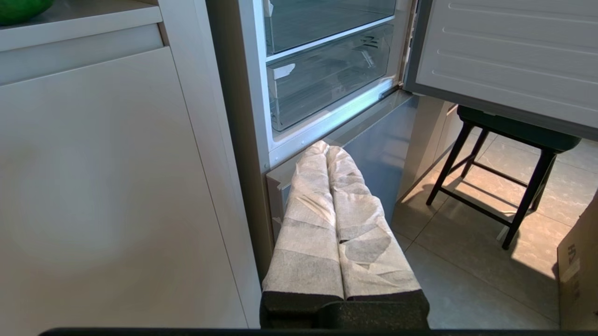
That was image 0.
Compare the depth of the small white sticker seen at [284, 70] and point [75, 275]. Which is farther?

small white sticker seen at [284, 70]

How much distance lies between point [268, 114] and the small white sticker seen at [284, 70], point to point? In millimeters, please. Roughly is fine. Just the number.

92

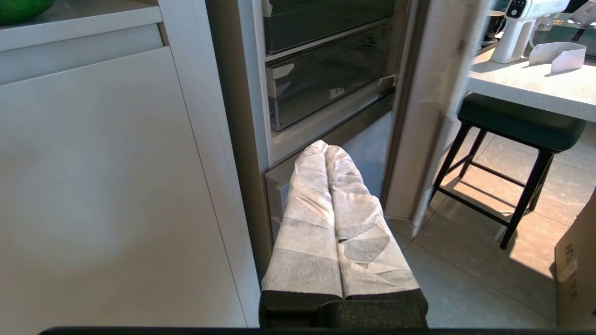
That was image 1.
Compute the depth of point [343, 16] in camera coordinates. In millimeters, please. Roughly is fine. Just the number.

659

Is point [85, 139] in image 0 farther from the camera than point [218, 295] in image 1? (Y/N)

N

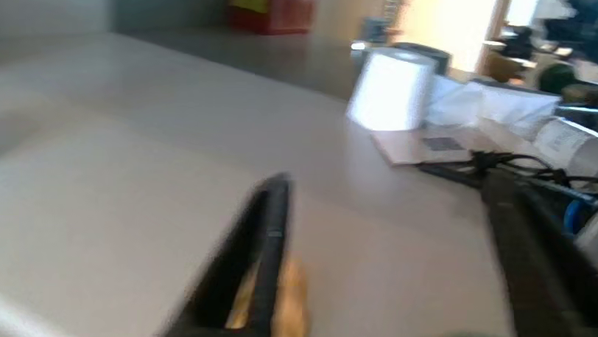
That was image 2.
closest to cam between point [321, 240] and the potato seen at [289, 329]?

potato seen at [289, 329]

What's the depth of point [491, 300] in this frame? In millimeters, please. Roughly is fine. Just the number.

334

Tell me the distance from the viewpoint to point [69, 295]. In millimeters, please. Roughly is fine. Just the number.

293

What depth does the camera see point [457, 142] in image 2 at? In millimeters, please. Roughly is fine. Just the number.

591

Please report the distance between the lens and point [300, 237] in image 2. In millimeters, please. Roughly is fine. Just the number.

380

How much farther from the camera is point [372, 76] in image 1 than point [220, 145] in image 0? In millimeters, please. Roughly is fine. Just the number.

318

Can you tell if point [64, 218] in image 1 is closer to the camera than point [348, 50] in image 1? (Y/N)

Y

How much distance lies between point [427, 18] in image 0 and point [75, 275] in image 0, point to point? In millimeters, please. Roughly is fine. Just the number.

902

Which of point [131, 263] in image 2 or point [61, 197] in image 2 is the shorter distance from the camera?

point [131, 263] in image 2

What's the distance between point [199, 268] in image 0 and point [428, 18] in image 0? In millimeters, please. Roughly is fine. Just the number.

807

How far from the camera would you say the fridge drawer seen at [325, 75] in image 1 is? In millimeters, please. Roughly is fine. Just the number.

699

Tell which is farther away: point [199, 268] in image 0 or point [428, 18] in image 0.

point [428, 18] in image 0

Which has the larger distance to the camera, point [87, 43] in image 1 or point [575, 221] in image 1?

point [575, 221] in image 1

